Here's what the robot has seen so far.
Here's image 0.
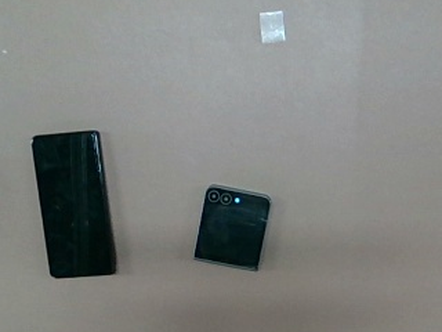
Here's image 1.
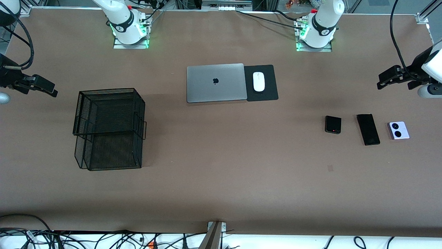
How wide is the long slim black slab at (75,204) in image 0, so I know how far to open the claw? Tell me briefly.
roughly 7.5cm
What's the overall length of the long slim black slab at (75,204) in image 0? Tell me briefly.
around 15.4cm
